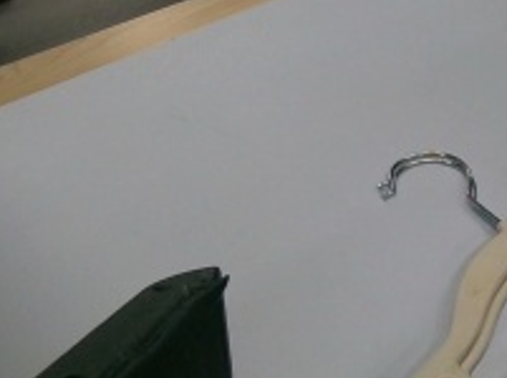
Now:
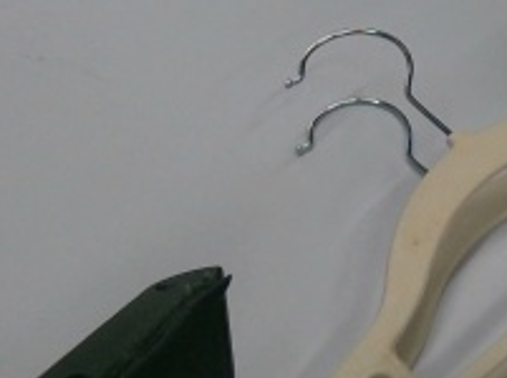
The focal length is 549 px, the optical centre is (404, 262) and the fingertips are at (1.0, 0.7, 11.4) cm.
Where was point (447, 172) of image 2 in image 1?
[498, 247]
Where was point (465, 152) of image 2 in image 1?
out of view
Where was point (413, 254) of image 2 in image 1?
[473, 300]
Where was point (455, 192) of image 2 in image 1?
[504, 260]
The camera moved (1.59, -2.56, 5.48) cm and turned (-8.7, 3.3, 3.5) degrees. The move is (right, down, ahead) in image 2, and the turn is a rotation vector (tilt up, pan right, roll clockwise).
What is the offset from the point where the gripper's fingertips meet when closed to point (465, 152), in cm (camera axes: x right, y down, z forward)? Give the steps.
In image 1: out of view, so can't triangulate
Estimated depth ≈ 21.5 cm
Right of the camera = (x - centre x) · depth / focal length = (465 - 404) · 21.5 / 549 = 2.4 cm
Down from the camera = (y - centre y) · depth / focal length = (152 - 262) · 21.5 / 549 = -4.3 cm
From the fingertips = (right, down, depth) - fingertips = (2.4, -4.3, 21.5) - (1.0, 0.7, 11.4) = (1.4, -5.0, 10.1) cm
Would the fingertips close on that exact spot? no
